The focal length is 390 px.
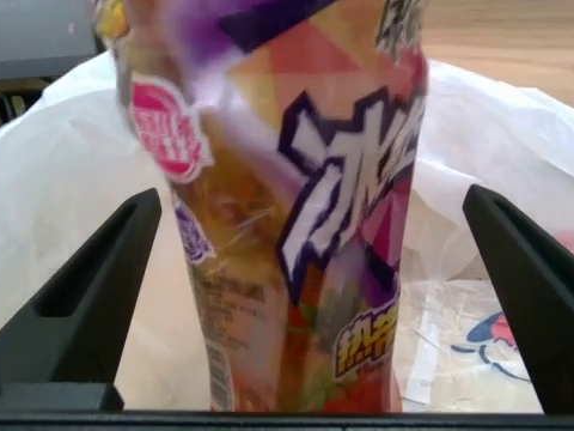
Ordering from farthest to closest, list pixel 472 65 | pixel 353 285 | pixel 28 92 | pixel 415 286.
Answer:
1. pixel 28 92
2. pixel 472 65
3. pixel 415 286
4. pixel 353 285

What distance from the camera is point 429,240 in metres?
0.22

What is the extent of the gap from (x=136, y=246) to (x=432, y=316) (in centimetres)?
15.2

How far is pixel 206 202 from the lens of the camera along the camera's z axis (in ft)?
0.23

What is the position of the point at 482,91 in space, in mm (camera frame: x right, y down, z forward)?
(95, -60, 189)

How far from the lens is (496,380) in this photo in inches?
6.41

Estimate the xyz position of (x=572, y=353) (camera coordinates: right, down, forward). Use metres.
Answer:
(0.055, 0.027, 0.075)

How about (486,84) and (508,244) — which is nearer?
(508,244)

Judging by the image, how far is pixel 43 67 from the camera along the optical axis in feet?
1.13

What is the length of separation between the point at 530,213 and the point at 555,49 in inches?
7.93

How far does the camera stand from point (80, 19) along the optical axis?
330 mm

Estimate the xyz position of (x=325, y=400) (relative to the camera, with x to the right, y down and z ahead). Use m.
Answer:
(0.010, 0.046, 0.097)

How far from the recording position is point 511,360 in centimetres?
17.0

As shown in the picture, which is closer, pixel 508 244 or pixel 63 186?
pixel 508 244

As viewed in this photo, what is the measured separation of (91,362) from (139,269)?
0.03m

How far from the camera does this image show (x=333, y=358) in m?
0.09

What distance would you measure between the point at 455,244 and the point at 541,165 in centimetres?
5.7

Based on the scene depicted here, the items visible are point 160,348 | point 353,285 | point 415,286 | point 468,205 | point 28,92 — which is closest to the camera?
point 353,285

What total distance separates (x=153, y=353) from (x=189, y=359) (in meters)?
0.02

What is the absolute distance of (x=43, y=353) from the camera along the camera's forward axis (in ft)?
0.22

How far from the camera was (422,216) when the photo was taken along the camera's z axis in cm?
21.6

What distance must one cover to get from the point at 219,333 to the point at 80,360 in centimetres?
3.1

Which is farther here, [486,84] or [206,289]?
[486,84]
